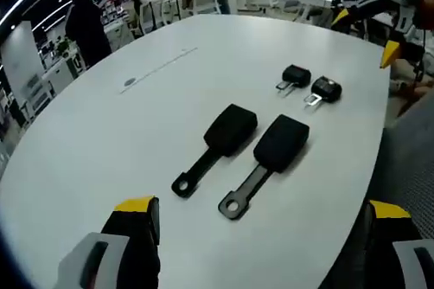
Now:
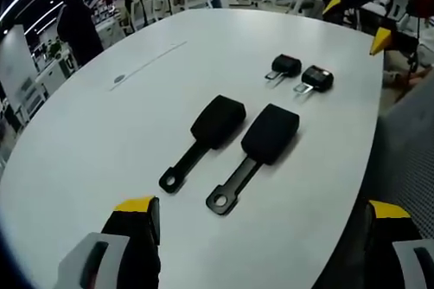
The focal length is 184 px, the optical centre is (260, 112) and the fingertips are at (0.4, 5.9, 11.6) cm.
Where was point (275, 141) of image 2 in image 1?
[286, 150]
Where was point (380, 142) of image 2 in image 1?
[386, 153]
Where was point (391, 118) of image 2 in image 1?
[396, 129]
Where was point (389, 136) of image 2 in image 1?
[394, 147]
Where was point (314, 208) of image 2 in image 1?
[321, 214]
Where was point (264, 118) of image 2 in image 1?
[275, 128]
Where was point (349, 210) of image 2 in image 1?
[354, 217]
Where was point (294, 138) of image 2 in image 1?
[304, 148]
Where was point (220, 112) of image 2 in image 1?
[233, 120]
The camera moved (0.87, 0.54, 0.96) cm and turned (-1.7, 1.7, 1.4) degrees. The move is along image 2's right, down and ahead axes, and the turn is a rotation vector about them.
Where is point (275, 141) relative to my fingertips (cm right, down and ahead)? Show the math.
In image 1: (286, 150)
Lens distortion: small
With the camera's turn undone = (286, 150) rotated by (1.7, -1.7, -1.4) degrees = (281, 144)
Disparity in x = 281 - 275 = 6 px, too small to triangulate
Depth by eye: about 21.6 cm
Right of the camera = (x - centre x) * depth / focal length = (275 - 260) * 21.6 / 184 = 1.8 cm
Down from the camera = (y - centre y) * depth / focal length = (141 - 112) * 21.6 / 184 = 3.4 cm
From the fingertips = (right, down, depth) - fingertips = (1.8, 3.4, 21.6) - (0.4, 5.9, 11.6) = (1.4, -2.5, 10.0) cm
Between the fingers? no
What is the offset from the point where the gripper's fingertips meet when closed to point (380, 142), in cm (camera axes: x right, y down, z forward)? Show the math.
In image 1: (386, 153)
Lens distortion: too large to triangulate
Depth by eye: about 24.3 cm
Right of the camera: about 19.0 cm
Down from the camera: about 4.7 cm
From the fingertips = (right, down, depth) - fingertips = (19.0, 4.7, 24.3) - (0.4, 5.9, 11.6) = (18.6, -1.2, 12.7) cm
Between the fingers? no
